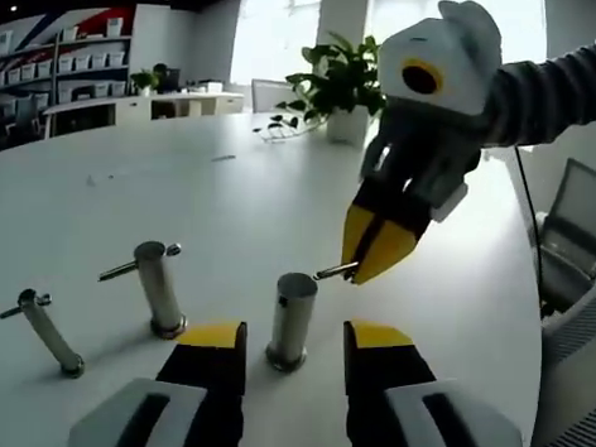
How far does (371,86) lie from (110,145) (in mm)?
740

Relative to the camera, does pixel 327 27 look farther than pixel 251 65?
No

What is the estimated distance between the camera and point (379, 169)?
17.8 centimetres

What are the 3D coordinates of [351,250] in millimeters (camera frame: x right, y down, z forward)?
(35, 18, 172)

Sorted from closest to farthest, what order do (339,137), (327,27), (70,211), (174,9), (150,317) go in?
(150,317), (70,211), (339,137), (327,27), (174,9)

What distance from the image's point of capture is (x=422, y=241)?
0.314 meters

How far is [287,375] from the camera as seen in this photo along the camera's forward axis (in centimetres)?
14.5

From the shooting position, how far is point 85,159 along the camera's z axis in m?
0.422

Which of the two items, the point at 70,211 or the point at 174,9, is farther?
the point at 174,9

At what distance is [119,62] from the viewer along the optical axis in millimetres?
3283

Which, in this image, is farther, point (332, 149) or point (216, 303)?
point (332, 149)

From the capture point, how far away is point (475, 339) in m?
0.175

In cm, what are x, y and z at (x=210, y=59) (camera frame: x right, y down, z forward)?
(-163.5, -304.8, 414.4)

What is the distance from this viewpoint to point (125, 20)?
3104mm

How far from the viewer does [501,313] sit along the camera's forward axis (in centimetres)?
20.1

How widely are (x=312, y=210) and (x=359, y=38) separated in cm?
262.2

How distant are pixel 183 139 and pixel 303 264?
0.539 metres

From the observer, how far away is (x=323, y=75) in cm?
75.1

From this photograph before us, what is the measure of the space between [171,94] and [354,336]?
3486mm

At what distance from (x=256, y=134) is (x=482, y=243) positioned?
2.148ft

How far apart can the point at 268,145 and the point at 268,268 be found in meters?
0.468

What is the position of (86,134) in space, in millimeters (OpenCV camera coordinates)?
(-681, -274, 626)

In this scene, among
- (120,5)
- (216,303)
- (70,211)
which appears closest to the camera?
(216,303)
